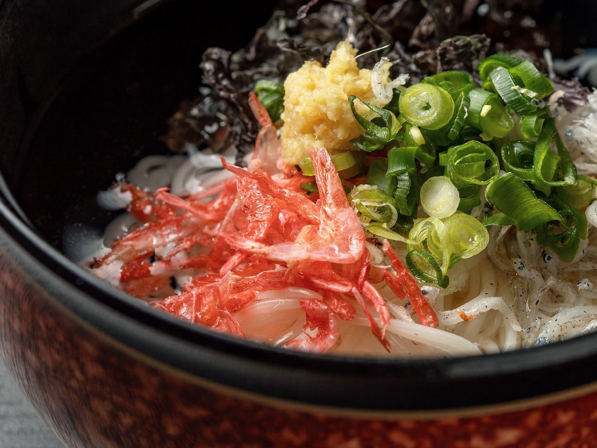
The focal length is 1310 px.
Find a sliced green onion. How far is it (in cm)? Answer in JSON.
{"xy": [519, 202], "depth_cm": 18.3}
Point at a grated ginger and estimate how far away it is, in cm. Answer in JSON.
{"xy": [324, 104], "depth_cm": 18.8}
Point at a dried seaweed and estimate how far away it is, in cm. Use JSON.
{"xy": [372, 15], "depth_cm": 23.6}
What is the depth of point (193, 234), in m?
0.200
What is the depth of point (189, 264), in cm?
19.6
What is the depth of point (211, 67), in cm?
22.2
